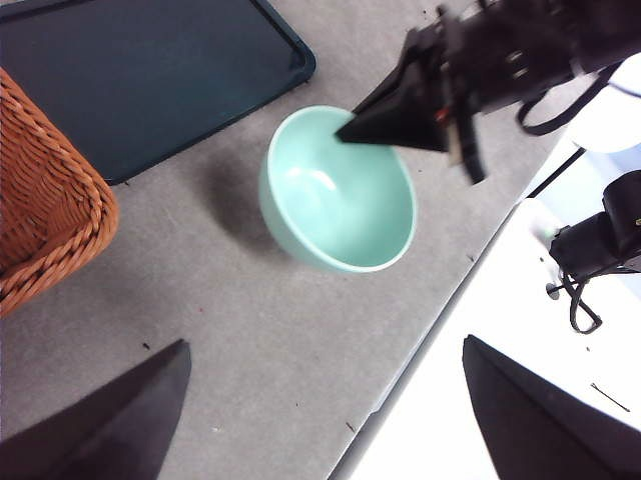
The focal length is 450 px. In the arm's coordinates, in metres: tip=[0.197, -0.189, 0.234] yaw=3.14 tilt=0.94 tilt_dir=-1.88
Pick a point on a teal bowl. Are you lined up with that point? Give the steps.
Teal bowl: at (337, 199)
Spot straight below the gripper: (205, 438)
Offset right in the image ≈ 0.080 m
Offset up in the image ≈ 0.183 m
Image right, in the arm's axes = (cos(yaw), sin(yaw)) = (cos(3.14), sin(3.14)) = (-1.000, 0.002)
Image up, in the arm's axes = (-sin(yaw), cos(yaw)) = (-0.002, -1.000)
Move = offset right · image right + offset up · image up = 0.080 · (-1.000, 0.002) + 0.183 · (-0.002, -1.000) = (-0.080, -0.183) m
New position = tip + move = (0.197, -0.189) + (-0.080, -0.183) = (0.117, -0.372) m
Length of the move = √((-0.080)² + (-0.183)²) = 0.200 m
Lined up (within 0.02 m)? 0.200 ≥ 0.02, so no
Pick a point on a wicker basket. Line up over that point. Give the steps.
Wicker basket: at (58, 209)
Spot straight below the gripper: (205, 438)
Offset right in the image ≈ -0.110 m
Offset up in the image ≈ 0.120 m
Image right, in the arm's axes = (cos(yaw), sin(yaw)) = (cos(3.14), sin(3.14)) = (-1.000, 0.002)
Image up, in the arm's axes = (-sin(yaw), cos(yaw)) = (-0.002, -1.000)
Move = offset right · image right + offset up · image up = -0.110 · (-1.000, 0.002) + 0.120 · (-0.002, -1.000) = (0.110, -0.120) m
New position = tip + move = (0.197, -0.189) + (0.110, -0.120) = (0.307, -0.309) m
Length of the move = √(0.110² + (-0.120)²) = 0.163 m
Lined up before the move (within 0.02 m)? 0.163 ≥ 0.02, so no
